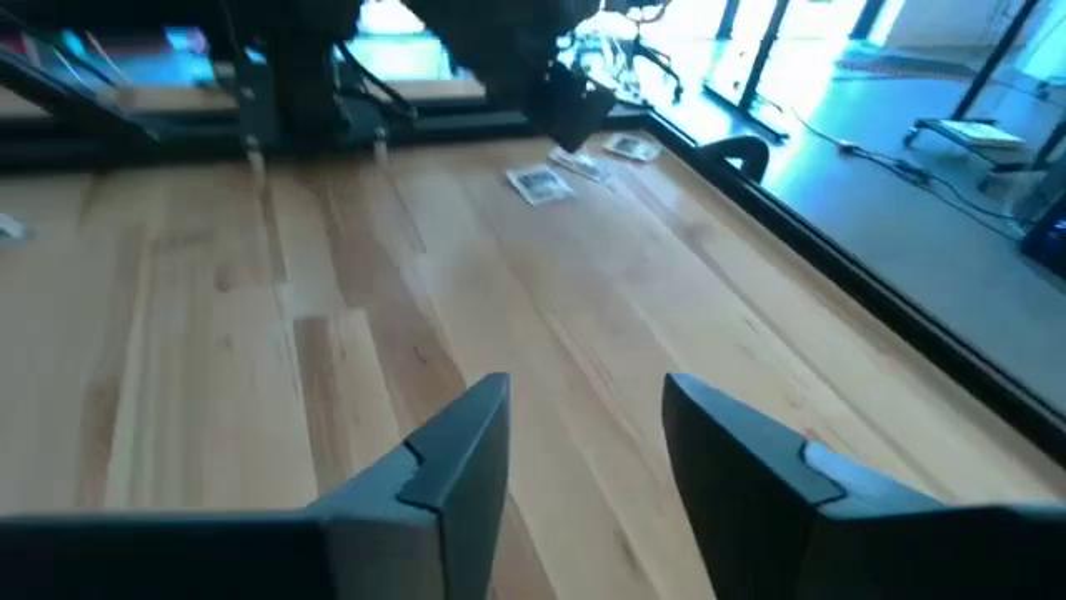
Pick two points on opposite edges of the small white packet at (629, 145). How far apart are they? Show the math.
Physical size: about 5.6 cm
Endpoints: (610, 139), (657, 155)
Size in pixels = sqrt((657 - 610)^2 + (155 - 139)^2) = 50 px
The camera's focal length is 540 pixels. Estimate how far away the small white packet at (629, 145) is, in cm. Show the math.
Depth = focal length * physical size / size in pixels = 540 * 5.6 / 50 = 60.5 cm
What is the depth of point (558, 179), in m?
0.521
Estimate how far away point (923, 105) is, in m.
3.634
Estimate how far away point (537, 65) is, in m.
0.407
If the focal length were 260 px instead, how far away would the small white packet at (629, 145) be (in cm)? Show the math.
Depth = focal length * physical size / size in pixels = 260 * 5.6 / 50 = 29.1 cm
